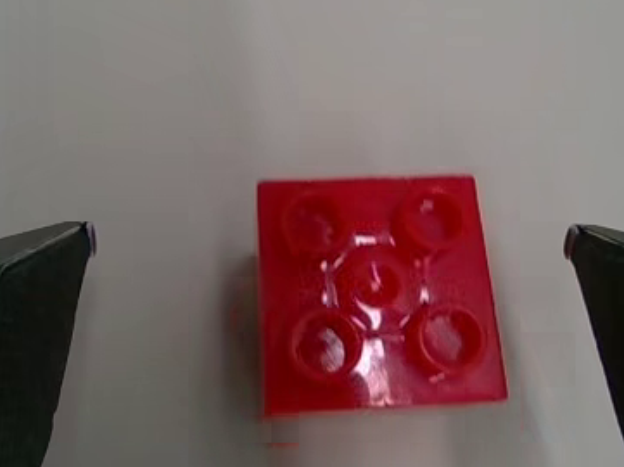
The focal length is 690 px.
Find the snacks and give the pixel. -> No snacks in view, so I can't say.
